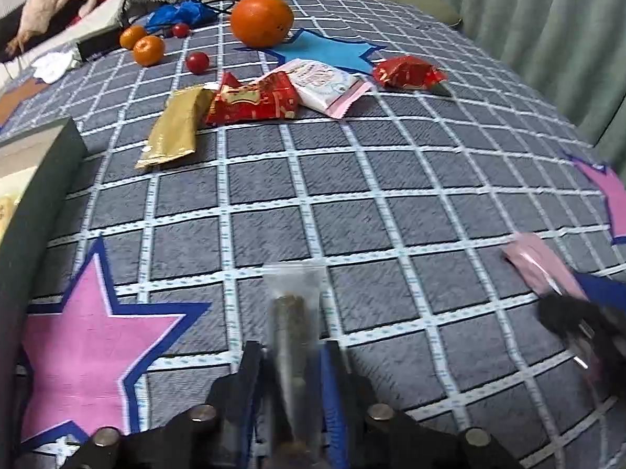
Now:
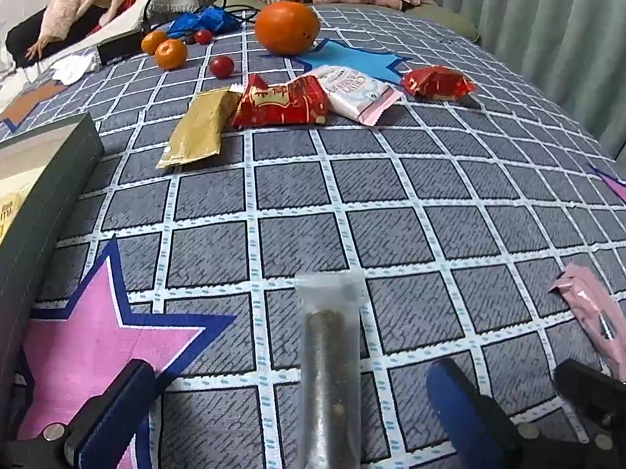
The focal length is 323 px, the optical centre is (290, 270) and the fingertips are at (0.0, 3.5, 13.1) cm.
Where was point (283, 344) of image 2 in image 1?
[252, 327]
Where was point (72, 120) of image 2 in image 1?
[55, 124]
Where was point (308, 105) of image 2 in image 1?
[278, 102]
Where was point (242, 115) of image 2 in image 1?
[215, 113]
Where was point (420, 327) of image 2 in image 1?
[378, 309]
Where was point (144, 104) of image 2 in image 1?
[123, 103]
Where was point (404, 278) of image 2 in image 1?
[364, 264]
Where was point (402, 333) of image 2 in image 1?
[361, 314]
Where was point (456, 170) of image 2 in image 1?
[419, 161]
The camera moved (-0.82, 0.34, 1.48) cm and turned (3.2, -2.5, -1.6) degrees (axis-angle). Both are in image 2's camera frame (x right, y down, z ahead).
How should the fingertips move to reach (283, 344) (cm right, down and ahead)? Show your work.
Same point in image 1: (252, 327)
Lens distortion: small
With the camera's turn undone = (252, 327) rotated by (-3.2, 2.5, 1.6) degrees = (264, 345)
Parallax in x = 264 − 283 = -19 px
Pixels from centre = 264 − 290 = -26 px
Depth = (focal length × move right − pixels from centre × move ahead) / parallax = (323 × (-0.82) − (-26) × 1.48) / (-19) = (-264.86 − (-38.48)) / (-19) = -226.38 / (-19) = 11.9 cm
Right of the camera = (x − centre x) × depth / focal length = (283 − 290) × 11.9 / 323 = -0.3 cm
Down from the camera = (y − centre y) × depth / focal length = (344 − 270) × 11.9 / 323 = 2.7 cm
Offset = (right, down, depth) − fingertips = (-0.3, 2.7, 11.9) − (0.0, 3.5, 13.1) = (-0.3, -0.8, -1.2) cm
Between the fingers? yes
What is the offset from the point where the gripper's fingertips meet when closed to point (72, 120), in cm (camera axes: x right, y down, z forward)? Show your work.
Same point in image 1: (55, 124)
Lens distortion: too large to triangulate
Estimated depth ≈ 16.9 cm
Right of the camera ≈ -15.3 cm
Down from the camera ≈ -10.5 cm
Offset = (right, down, depth) − fingertips = (-15.3, -10.5, 16.9) − (0.0, 3.5, 13.1) = (-15.3, -14.0, 3.8) cm
Between the fingers? no
